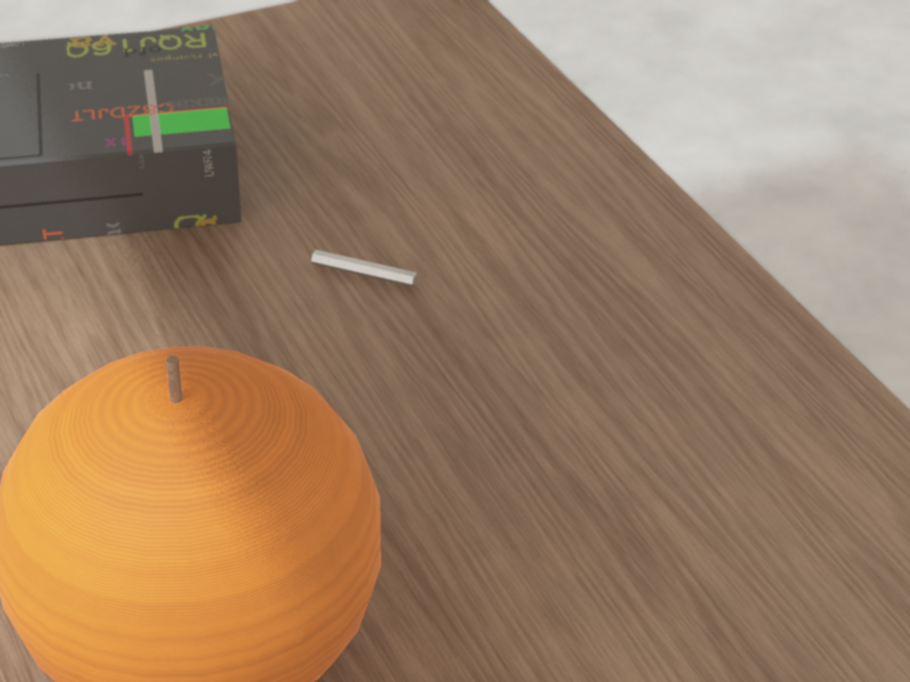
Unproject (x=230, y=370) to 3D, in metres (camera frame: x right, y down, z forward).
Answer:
(-0.046, 0.006, 0.390)

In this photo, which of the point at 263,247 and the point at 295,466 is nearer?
the point at 295,466

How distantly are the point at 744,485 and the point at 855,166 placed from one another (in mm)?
678

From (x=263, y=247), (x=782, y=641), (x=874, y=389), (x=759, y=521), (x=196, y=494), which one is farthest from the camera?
(x=263, y=247)

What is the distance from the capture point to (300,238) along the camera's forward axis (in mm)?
556

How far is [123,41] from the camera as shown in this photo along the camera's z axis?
1.935ft

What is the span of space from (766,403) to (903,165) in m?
0.66

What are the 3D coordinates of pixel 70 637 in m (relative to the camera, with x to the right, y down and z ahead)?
(-0.075, 0.058, 0.371)

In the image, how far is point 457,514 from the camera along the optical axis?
18.27 inches

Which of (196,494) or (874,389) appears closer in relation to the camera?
(196,494)

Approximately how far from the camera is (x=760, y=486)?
0.47 metres

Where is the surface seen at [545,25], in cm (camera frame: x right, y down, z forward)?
(6.0, -20.8, 124.8)

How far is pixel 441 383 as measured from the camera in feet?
1.65

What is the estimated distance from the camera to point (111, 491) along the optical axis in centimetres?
36.7

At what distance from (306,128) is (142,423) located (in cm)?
24.5

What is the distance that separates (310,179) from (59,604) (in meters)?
0.24

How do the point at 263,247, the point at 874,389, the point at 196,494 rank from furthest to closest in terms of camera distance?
the point at 263,247
the point at 874,389
the point at 196,494

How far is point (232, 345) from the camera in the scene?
51.6cm

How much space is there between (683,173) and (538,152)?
52.6cm

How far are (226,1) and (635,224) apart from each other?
0.76 meters

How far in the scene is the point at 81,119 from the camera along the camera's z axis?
0.55 meters

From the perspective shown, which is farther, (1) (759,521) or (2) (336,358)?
(2) (336,358)

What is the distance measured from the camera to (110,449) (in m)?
0.37
